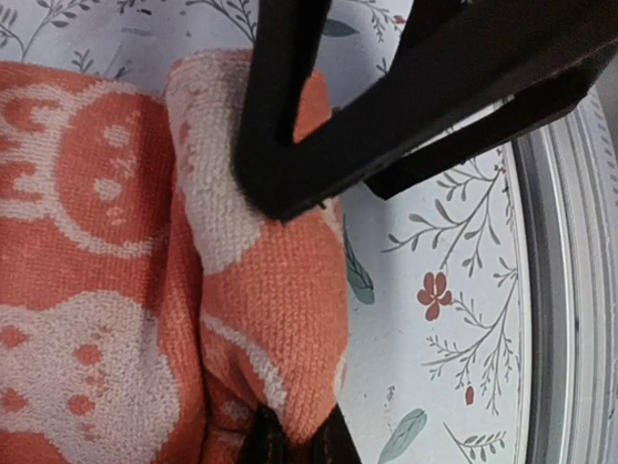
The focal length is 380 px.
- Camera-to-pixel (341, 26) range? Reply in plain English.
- Close to 15 centimetres.
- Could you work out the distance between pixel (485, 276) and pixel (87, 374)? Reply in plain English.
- 16 centimetres
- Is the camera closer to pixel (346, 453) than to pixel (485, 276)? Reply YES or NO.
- YES.
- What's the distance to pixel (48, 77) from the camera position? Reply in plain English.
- 8 centimetres.
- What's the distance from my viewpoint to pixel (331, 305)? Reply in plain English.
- It's about 8 centimetres away.
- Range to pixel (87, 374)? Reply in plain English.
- 8 centimetres from the camera.
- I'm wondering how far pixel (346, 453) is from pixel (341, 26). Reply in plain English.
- Close to 16 centimetres.
